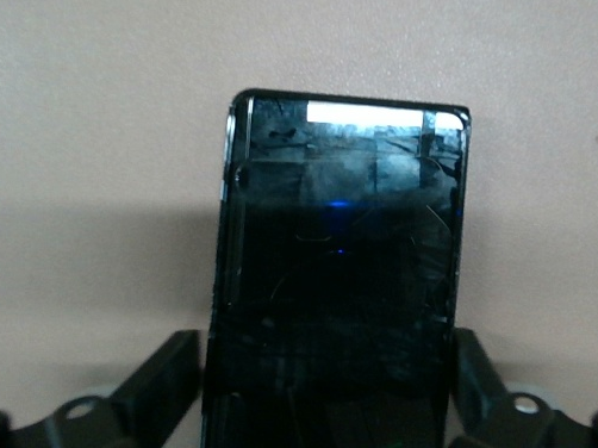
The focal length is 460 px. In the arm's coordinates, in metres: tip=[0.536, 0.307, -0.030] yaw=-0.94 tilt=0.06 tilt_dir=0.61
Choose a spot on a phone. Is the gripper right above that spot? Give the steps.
Phone: at (340, 257)
Where the gripper would land: (323, 341)
Offset right in the image ≈ 0.008 m
Offset up in the image ≈ 0.038 m
Image right, in the arm's axes = (cos(yaw), sin(yaw)) = (cos(-0.94), sin(-0.94)) = (0.590, -0.808)
Image up, in the arm's axes = (-sin(yaw), cos(yaw)) = (0.808, 0.590)
Move = offset right × image right + offset up × image up = 0.008 × (0.590, -0.808) + 0.038 × (0.808, 0.590) = (0.035, 0.016) m
Target = tip + move = (0.536, 0.307) + (0.035, 0.016) = (0.571, 0.323) m
Distance to move = √(0.035² + 0.016²) = 0.038 m
Lined up (within 0.02 m)? 0.038 ≥ 0.02, so no
